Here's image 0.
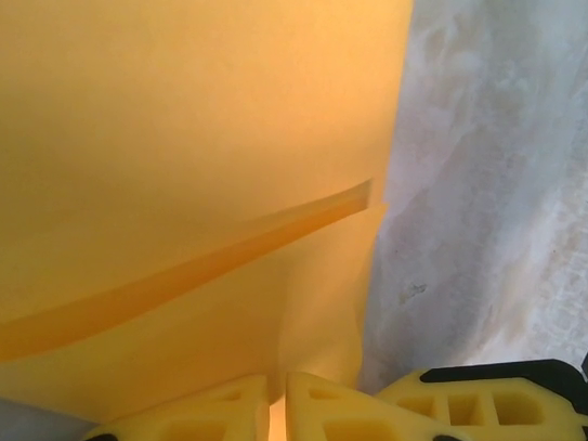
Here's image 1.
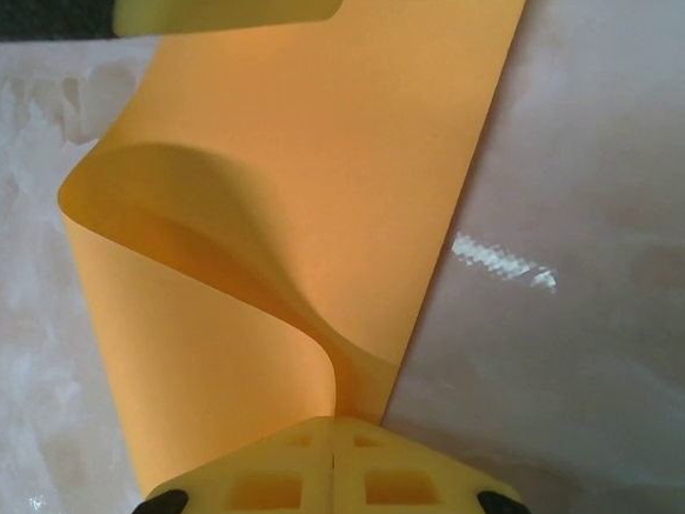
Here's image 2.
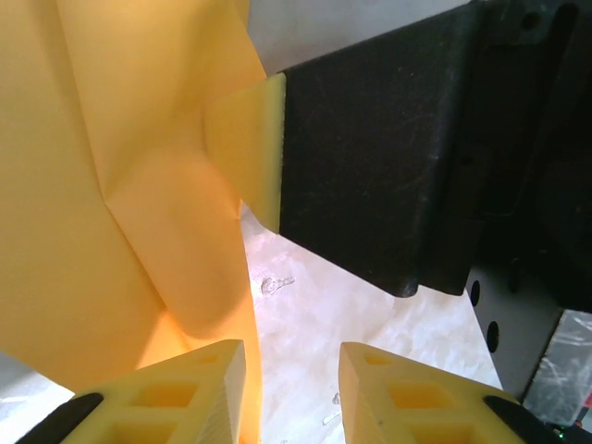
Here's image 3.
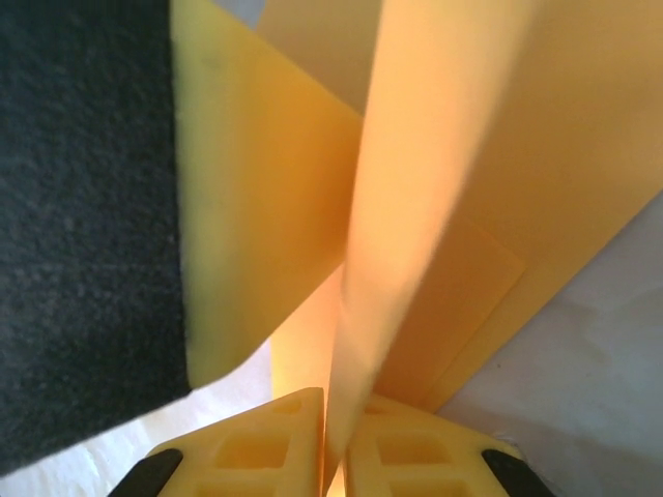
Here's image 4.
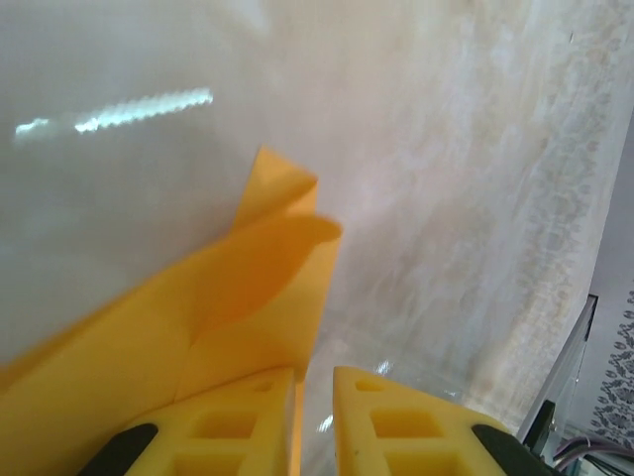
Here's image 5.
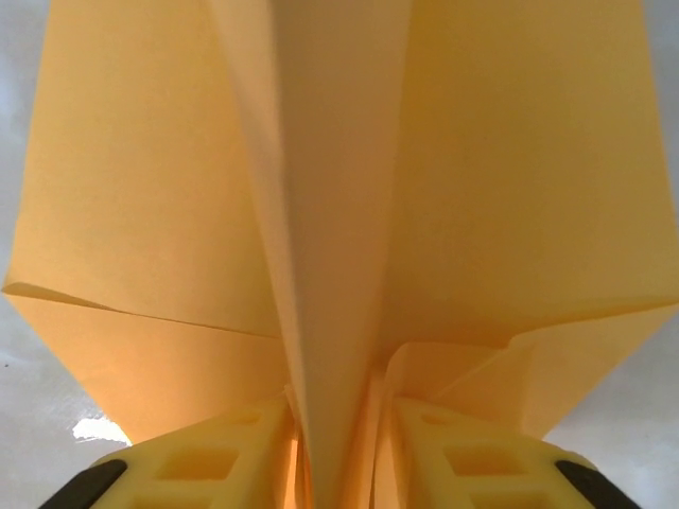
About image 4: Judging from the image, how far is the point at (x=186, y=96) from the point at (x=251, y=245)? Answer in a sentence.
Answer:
The segment joining the point at (x=186, y=96) and the point at (x=251, y=245) has a length of 0.028 m.
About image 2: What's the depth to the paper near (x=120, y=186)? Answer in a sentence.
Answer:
Seen from the camera, the paper near (x=120, y=186) lies at a depth of 0.096 m.
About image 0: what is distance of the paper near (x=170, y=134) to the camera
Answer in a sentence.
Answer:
Relative to the camera, the paper near (x=170, y=134) sits at a depth of 0.062 m.
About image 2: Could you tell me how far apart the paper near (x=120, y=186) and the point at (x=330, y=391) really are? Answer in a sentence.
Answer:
A straight line from the paper near (x=120, y=186) to the point at (x=330, y=391) would be 0.123 m long.
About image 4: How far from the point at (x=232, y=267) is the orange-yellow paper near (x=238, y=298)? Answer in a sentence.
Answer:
The real-world distance between the orange-yellow paper near (x=238, y=298) and the point at (x=232, y=267) is approximately 0.006 m.
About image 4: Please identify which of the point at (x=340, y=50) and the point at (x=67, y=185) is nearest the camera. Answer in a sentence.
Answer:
Between the point at (x=67, y=185) and the point at (x=340, y=50), the nearer to the camera turns out to be the point at (x=67, y=185).
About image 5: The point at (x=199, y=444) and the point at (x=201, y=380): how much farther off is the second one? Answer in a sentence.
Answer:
With the point at (x=199, y=444) set to zero depth, the point at (x=201, y=380) sits at 0.021 m.
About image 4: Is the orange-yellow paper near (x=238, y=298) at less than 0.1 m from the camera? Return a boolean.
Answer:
True
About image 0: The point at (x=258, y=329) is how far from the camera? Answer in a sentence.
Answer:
From the lens, the point at (x=258, y=329) is about 0.084 m away.
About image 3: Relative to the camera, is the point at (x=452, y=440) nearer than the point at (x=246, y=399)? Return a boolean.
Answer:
True
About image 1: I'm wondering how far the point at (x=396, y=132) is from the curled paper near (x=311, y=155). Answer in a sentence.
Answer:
A straight line from the curled paper near (x=311, y=155) to the point at (x=396, y=132) would be 0.019 m long.
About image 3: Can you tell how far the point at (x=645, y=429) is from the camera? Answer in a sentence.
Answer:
The range from the camera to the point at (x=645, y=429) is 0.061 m.
